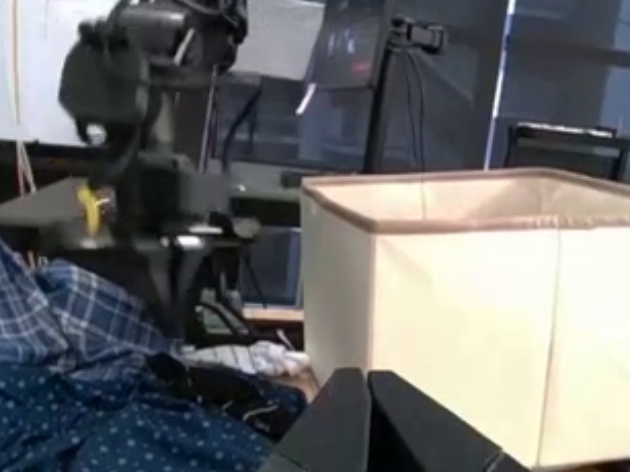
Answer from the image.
- Checking: how far is pixel 195,405 from my camera right now?
- Close to 48.5 centimeters.
- what depth is pixel 596,325 at
- Roughly 51.2 centimeters from the viewpoint.
- how much further is pixel 598,105 than pixel 503,401 from the cam
- 351.0 centimeters more distance.
